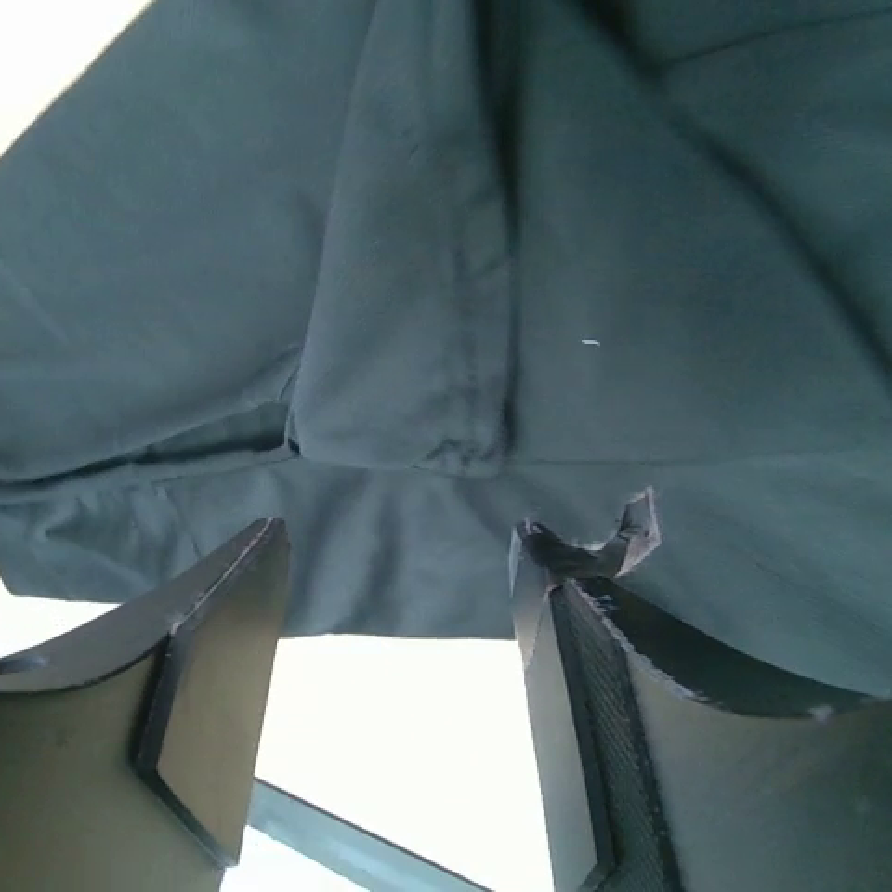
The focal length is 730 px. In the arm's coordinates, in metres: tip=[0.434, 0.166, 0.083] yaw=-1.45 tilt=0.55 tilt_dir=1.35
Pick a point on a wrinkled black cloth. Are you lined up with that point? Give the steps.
Wrinkled black cloth: pixel (556, 244)
Going straight down, the gripper lands at: (521, 380)
Offset right in the image ≈ 0.005 m
Offset up in the image ≈ 0.040 m
Image right, in the arm's axes = (cos(yaw), sin(yaw)) = (cos(-1.45), sin(-1.45)) = (0.121, -0.993)
Image up, in the arm's axes = (-sin(yaw), cos(yaw)) = (0.993, 0.121)
Move = offset right × image right + offset up × image up = 0.005 × (0.121, -0.993) + 0.040 × (0.993, 0.121) = (0.040, 0.000) m
Target = tip + move = (0.434, 0.166) + (0.040, 0.000) = (0.474, 0.166) m
Length of the move = √(0.040² + 0.000²) = 0.040 m
Lined up (within 0.02 m)? 0.040 ≥ 0.02, so no
